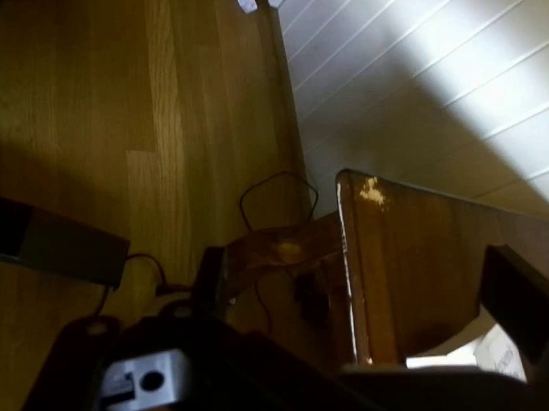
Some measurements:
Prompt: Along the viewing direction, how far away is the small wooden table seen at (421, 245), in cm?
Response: 42.1 cm.

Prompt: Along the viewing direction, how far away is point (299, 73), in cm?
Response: 110.1 cm.

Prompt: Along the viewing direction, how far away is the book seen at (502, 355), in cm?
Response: 34.8 cm.

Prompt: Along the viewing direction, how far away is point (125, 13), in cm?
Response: 96.3 cm.

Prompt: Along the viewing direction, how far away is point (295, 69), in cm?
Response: 111.7 cm.

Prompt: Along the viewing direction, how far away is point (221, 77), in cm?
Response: 103.9 cm.

